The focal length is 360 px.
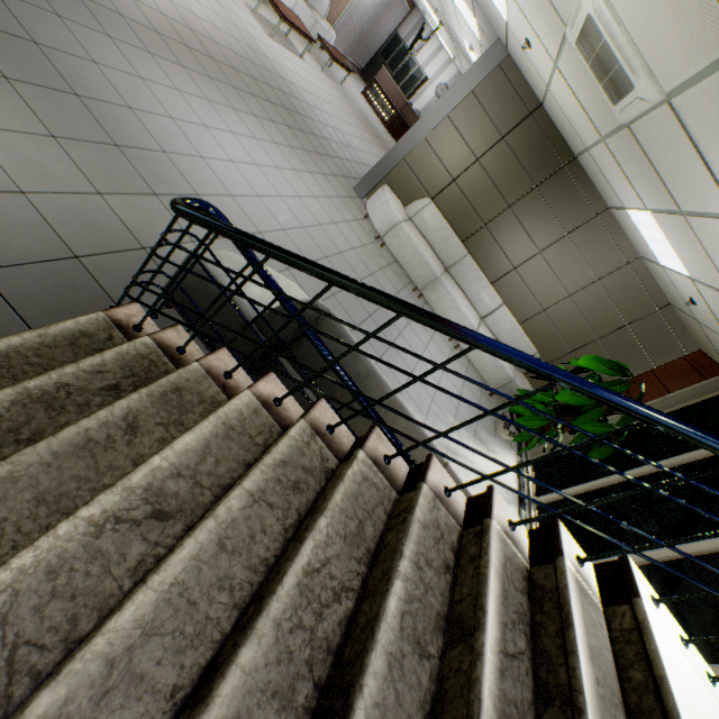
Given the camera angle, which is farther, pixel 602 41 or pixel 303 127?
pixel 303 127

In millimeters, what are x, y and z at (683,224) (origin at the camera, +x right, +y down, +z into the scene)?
(3222, -1346, 3574)

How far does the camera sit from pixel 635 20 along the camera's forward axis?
2285 millimetres

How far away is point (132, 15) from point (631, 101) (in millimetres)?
5539

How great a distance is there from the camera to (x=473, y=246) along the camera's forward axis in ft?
22.9

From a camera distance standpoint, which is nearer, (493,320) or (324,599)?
(324,599)

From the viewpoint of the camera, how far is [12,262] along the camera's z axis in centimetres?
203

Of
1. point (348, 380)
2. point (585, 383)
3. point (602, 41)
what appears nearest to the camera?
point (585, 383)

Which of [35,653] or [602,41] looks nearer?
[35,653]

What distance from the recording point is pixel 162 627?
1026 millimetres

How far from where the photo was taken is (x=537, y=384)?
7562 millimetres

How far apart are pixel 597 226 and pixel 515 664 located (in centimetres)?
692

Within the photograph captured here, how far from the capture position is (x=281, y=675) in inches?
40.4

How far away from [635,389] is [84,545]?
799 cm

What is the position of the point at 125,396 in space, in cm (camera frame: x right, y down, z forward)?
(-116, 18, 178)

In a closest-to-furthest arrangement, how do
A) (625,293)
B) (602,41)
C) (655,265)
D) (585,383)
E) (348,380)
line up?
(585,383), (348,380), (602,41), (655,265), (625,293)

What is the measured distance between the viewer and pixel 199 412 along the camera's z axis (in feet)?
5.99

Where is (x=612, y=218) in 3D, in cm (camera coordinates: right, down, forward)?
(427, -237, 605)

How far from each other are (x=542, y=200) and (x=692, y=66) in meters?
4.57

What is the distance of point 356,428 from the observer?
2381mm

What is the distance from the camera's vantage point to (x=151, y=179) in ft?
10.4

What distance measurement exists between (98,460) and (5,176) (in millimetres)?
2105

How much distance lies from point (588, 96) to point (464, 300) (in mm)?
3504
